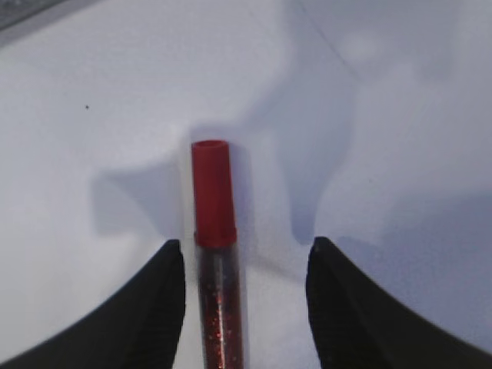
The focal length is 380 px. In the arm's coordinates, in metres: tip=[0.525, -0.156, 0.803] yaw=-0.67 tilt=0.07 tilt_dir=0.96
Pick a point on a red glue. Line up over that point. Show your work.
Red glue: pixel (213, 200)
Spot straight below the gripper: (243, 241)
Offset right in the image ≈ -0.009 m
Offset up in the image ≈ 0.017 m
Image right, in the arm's axes = (cos(yaw), sin(yaw)) = (cos(-0.67), sin(-0.67)) = (0.784, -0.621)
Image up, in the arm's axes = (-sin(yaw), cos(yaw)) = (0.621, 0.784)
Move = offset right · image right + offset up · image up = -0.009 · (0.784, -0.621) + 0.017 · (0.621, 0.784) = (0.004, 0.019) m
Target = tip + move = (0.525, -0.156) + (0.004, 0.019) = (0.529, -0.137) m
Distance to move = √(0.004² + 0.019²) = 0.019 m
Already lined up (within 0.02 m)? 0.019 < 0.02, so yes
